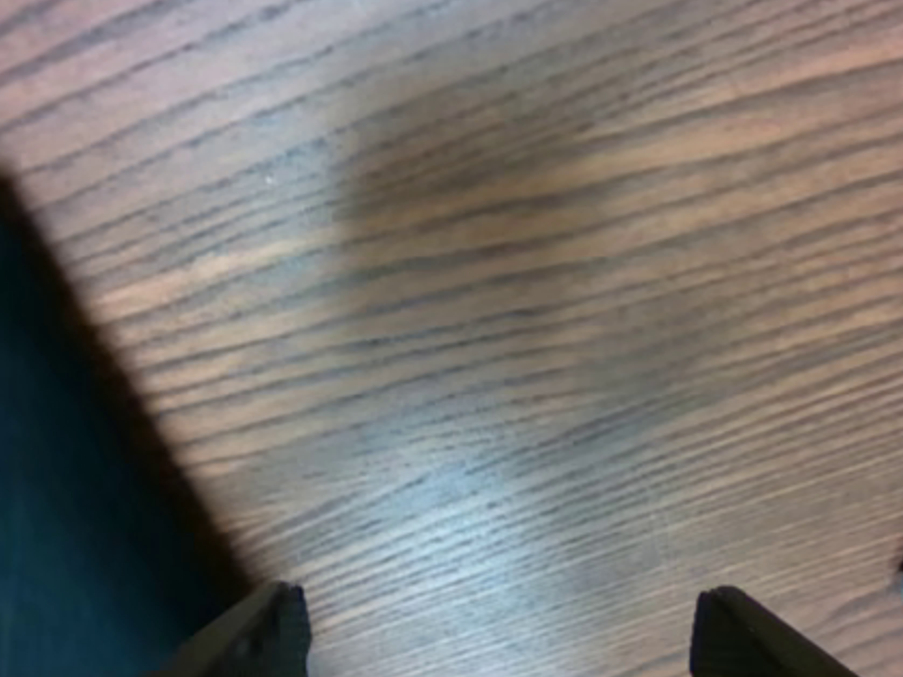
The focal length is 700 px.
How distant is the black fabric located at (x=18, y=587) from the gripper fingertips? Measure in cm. Looks like 12.8cm.
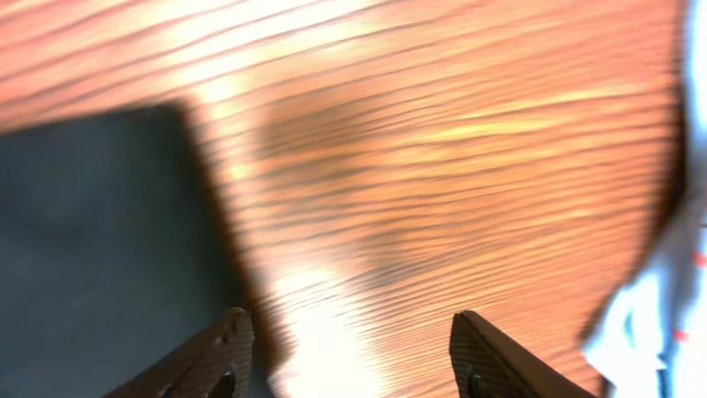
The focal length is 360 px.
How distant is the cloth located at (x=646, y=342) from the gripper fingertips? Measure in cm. Looks like 21.9cm.
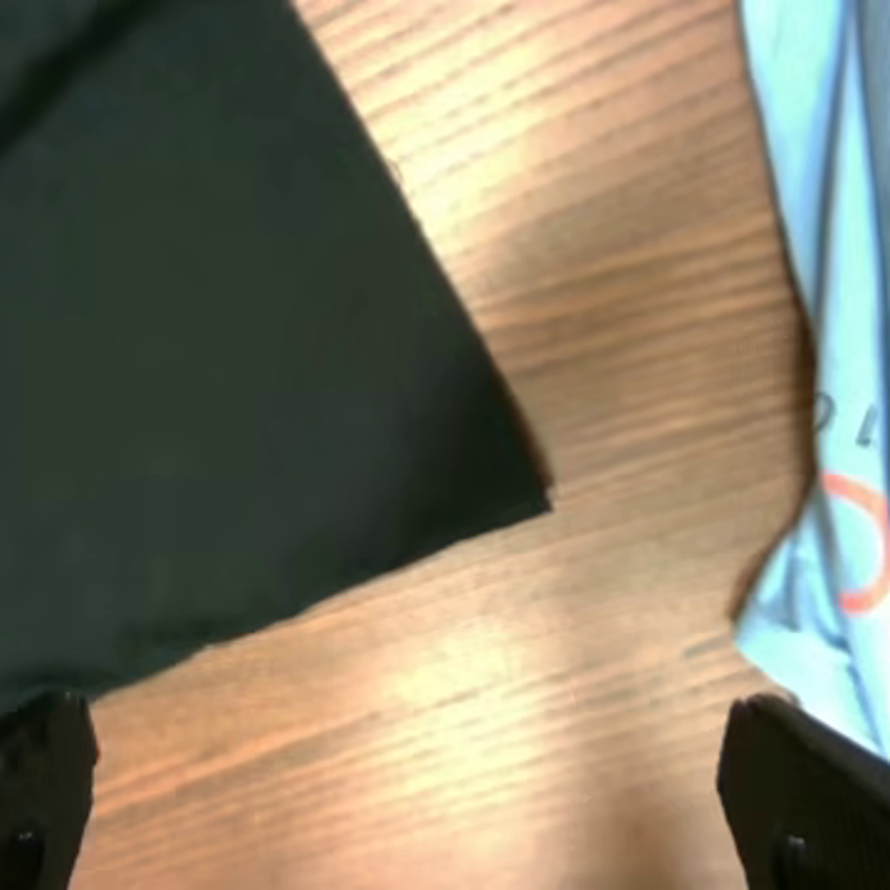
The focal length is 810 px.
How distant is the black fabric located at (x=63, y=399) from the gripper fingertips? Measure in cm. Looks like 29.0cm.
